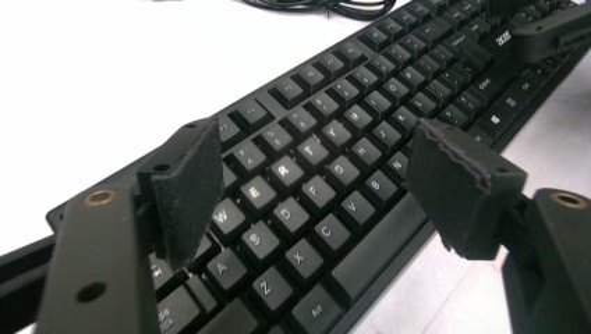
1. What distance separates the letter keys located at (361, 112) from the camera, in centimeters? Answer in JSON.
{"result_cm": 18.1}
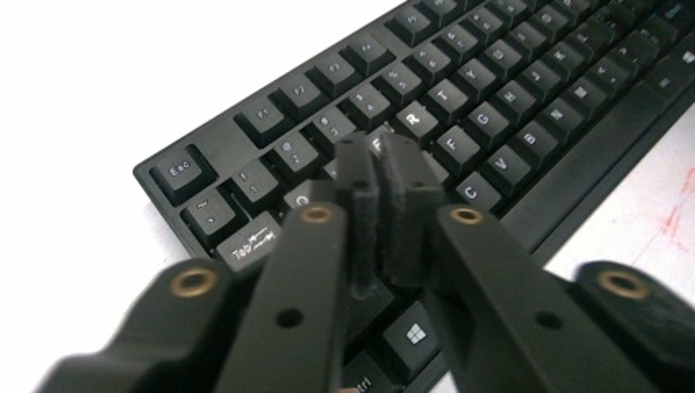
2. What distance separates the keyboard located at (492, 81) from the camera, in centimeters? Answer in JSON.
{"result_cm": 15.5}
